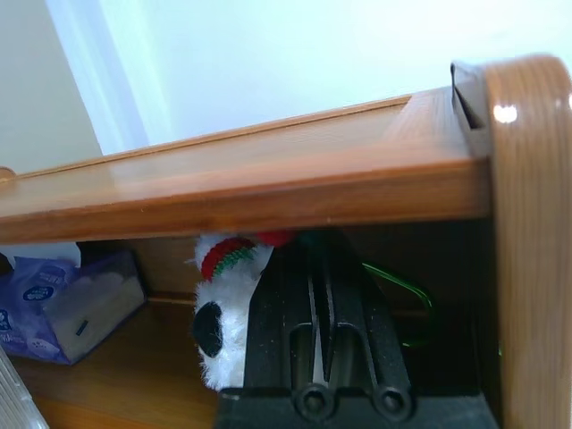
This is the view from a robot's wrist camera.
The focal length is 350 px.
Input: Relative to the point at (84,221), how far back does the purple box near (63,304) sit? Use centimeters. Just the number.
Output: 20.7
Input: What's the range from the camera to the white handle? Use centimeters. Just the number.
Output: white handle not visible
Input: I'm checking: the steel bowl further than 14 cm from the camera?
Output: no steel bowl in view
